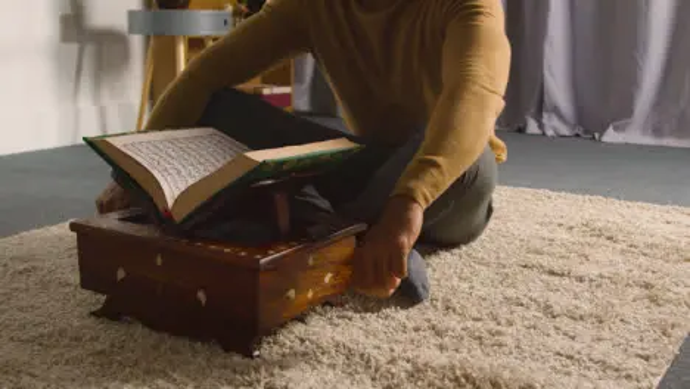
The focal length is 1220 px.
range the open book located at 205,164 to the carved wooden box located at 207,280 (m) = 0.21
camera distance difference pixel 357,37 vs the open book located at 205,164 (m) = 0.31
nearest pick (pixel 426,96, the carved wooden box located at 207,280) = carved wooden box located at 207,280
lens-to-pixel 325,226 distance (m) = 2.02
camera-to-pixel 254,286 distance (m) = 1.86
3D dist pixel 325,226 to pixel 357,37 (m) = 0.48
